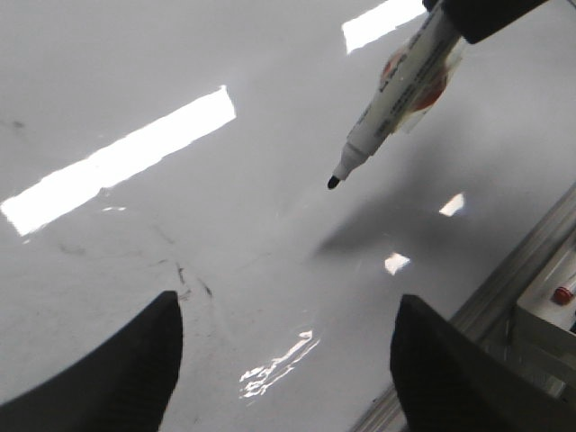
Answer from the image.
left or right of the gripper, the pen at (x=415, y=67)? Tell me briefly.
Confirmed: right.
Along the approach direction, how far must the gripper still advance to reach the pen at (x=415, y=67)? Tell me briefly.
0.103 metres from the fingertips.
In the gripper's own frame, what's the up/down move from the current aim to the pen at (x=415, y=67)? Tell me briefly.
0.057 metres up relative to the gripper axis.
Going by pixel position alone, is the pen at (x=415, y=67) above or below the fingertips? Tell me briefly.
The pen at (x=415, y=67) appears above the fingertips in the image.
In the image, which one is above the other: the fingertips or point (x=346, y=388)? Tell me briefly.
In the image, the fingertips are above point (x=346, y=388).
